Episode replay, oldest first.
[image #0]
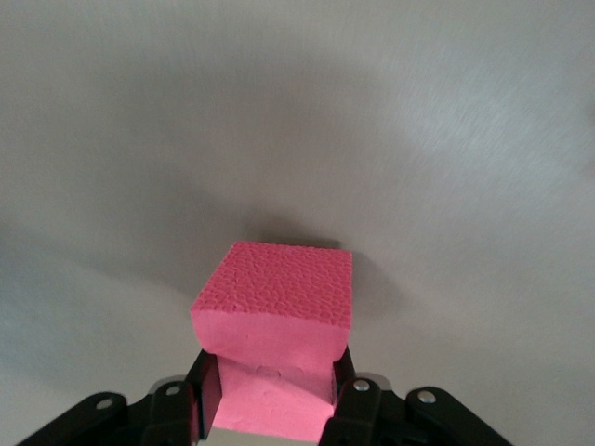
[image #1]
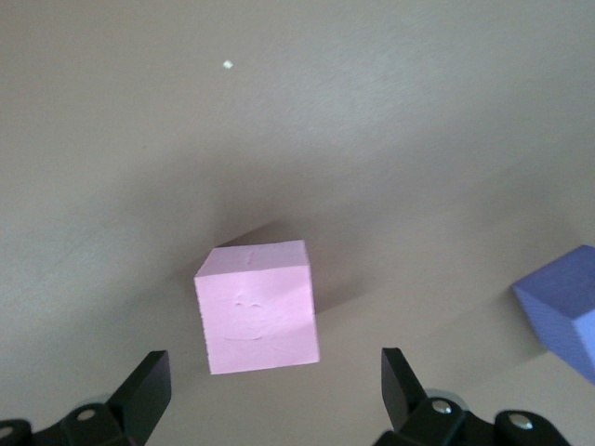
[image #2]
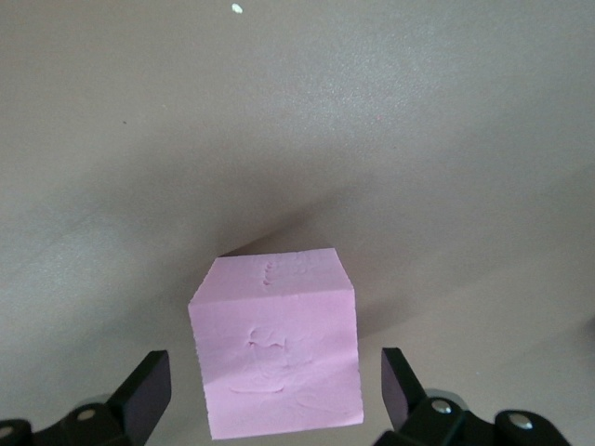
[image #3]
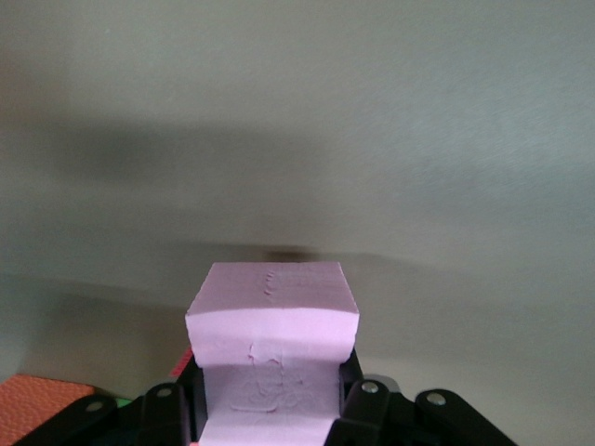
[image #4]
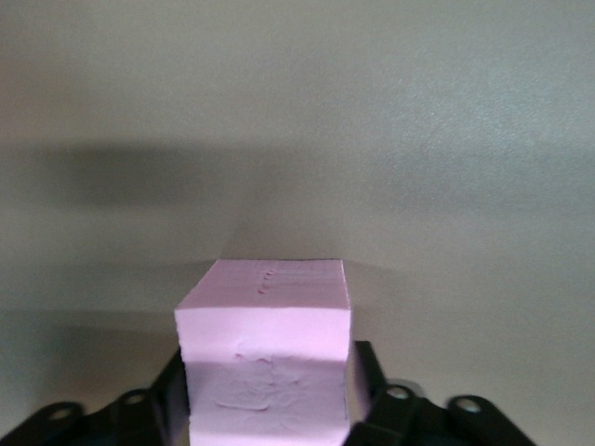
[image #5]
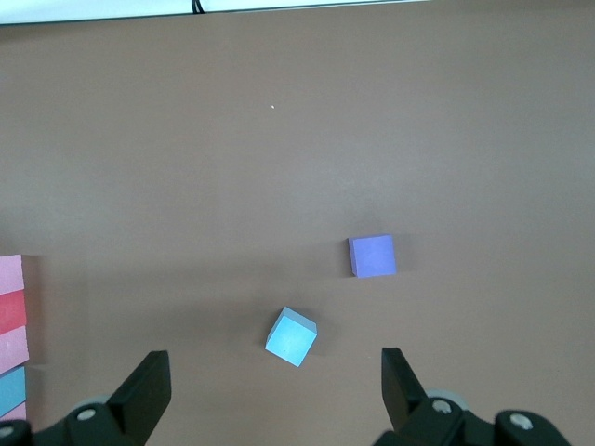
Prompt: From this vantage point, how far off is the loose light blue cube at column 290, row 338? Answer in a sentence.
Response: From the viewpoint of this photo, the loose light blue cube at column 290, row 338 is 55.0 centimetres away.

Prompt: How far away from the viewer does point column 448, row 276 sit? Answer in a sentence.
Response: From the lens, point column 448, row 276 is about 60.5 centimetres away.

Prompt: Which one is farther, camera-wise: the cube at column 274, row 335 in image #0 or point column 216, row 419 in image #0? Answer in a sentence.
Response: Comparing how far the cube at column 274, row 335 in image #0 and point column 216, row 419 in image #0 are from the camera, the farther is point column 216, row 419 in image #0.

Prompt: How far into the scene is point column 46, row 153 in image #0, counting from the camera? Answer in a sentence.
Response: In camera coordinates, point column 46, row 153 in image #0 has a depth of 19.0 centimetres.

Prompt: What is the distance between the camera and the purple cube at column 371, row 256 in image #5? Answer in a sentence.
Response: The distance between the lens and the purple cube at column 371, row 256 in image #5 is 54.5 centimetres.

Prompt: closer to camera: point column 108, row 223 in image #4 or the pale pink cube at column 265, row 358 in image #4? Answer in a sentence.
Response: Of point column 108, row 223 in image #4 and the pale pink cube at column 265, row 358 in image #4, the shallower in depth is the pale pink cube at column 265, row 358 in image #4.

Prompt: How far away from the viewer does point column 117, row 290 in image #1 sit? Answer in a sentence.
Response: The range from the camera to point column 117, row 290 in image #1 is 25.5 centimetres.

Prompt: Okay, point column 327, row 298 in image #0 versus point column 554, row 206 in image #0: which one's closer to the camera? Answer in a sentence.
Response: Comparing how far point column 327, row 298 in image #0 and point column 554, row 206 in image #0 are from the camera, the nearer is point column 327, row 298 in image #0.

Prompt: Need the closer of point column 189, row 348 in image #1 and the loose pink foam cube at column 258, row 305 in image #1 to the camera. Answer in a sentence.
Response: Of point column 189, row 348 in image #1 and the loose pink foam cube at column 258, row 305 in image #1, nearest the camera position is the loose pink foam cube at column 258, row 305 in image #1.

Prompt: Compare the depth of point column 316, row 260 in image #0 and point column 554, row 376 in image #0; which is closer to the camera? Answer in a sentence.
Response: Between point column 316, row 260 in image #0 and point column 554, row 376 in image #0, the one more in the foreground is point column 316, row 260 in image #0.

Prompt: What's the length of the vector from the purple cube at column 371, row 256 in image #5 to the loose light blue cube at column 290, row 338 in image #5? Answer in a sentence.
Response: A straight line from the purple cube at column 371, row 256 in image #5 to the loose light blue cube at column 290, row 338 in image #5 would be 17.7 centimetres long.

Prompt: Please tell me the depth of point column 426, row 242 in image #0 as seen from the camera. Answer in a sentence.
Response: Point column 426, row 242 in image #0 lies at roughly 18.5 centimetres from the camera.

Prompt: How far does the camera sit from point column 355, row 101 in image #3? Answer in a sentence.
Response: As far as I can tell, point column 355, row 101 in image #3 is 19.9 centimetres from the camera.

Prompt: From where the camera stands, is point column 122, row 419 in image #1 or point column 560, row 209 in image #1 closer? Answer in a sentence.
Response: Out of point column 122, row 419 in image #1 and point column 560, row 209 in image #1, closest to the camera is point column 122, row 419 in image #1.

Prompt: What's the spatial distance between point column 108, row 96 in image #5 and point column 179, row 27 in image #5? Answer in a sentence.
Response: Point column 108, row 96 in image #5 and point column 179, row 27 in image #5 are 16.7 centimetres apart.

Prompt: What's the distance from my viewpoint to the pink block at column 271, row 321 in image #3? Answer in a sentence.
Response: The pink block at column 271, row 321 in image #3 has a depth from the camera of 12.8 centimetres.

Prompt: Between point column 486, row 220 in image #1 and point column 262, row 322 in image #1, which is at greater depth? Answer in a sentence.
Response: Looking at point column 486, row 220 in image #1 and point column 262, row 322 in image #1, the one further back is point column 486, row 220 in image #1.

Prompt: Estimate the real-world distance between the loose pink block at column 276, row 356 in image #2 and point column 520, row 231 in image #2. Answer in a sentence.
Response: The distance separating the loose pink block at column 276, row 356 in image #2 and point column 520, row 231 in image #2 is roughly 14.6 centimetres.

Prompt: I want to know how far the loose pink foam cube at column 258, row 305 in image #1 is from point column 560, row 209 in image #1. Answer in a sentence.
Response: The direct distance between the loose pink foam cube at column 258, row 305 in image #1 and point column 560, row 209 in image #1 works out to 22.4 centimetres.

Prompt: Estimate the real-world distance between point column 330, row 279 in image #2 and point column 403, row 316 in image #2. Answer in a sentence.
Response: The distance of point column 330, row 279 in image #2 from point column 403, row 316 in image #2 is about 7.4 centimetres.

